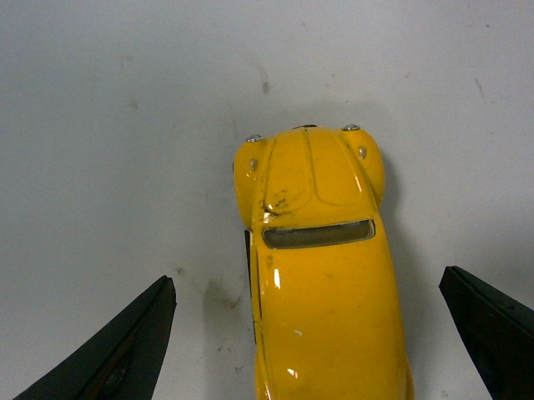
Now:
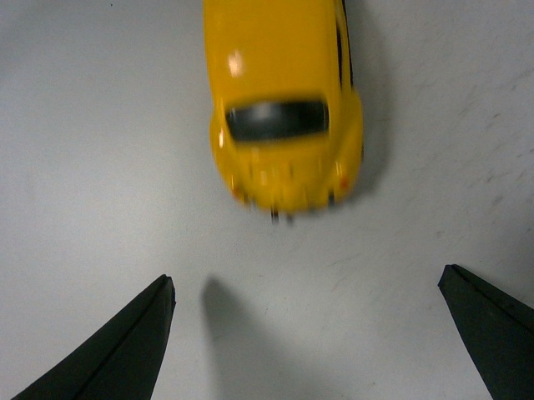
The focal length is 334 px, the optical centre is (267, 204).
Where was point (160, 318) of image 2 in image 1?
on the gripper
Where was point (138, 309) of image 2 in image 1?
on the gripper
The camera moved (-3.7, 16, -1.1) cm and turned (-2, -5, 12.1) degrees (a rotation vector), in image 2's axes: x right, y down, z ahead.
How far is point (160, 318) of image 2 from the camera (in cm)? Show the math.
Match in image 1: it moves with the camera, so can't triangulate
Depth by eye ~ 8.9 cm
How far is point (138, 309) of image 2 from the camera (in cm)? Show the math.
Match in image 1: it moves with the camera, so can't triangulate
Depth by eye ~ 8.1 cm
